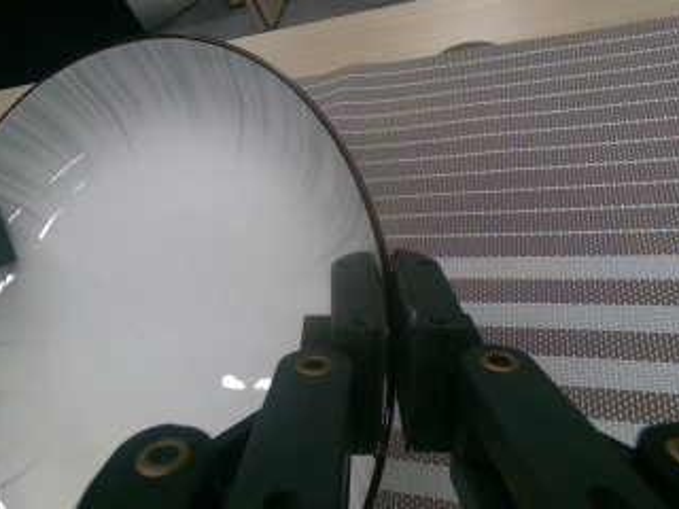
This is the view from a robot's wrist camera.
distance camera the plate at column 155, row 264
(in cm)
=> approx. 17.5 cm
What is the true 3D distance from the surface at column 22, row 474 to the plate at column 155, row 264 in cm?
=> approx. 8.9 cm
The surface at column 109, row 149: less than 8 cm from camera?
=> no
What is the true 3D distance from the surface at column 552, row 319 to the surface at column 109, row 149 in cm?
=> approx. 18.9 cm
Which of these two is further from the camera: the surface at column 601, row 270, the surface at column 73, row 136?
=> the surface at column 601, row 270
From this vantage point, how far off is the surface at column 635, row 300 in cm?
=> approx. 18.6 cm
How far does the camera sit from the surface at column 552, row 319 in cm?
=> approx. 19.2 cm
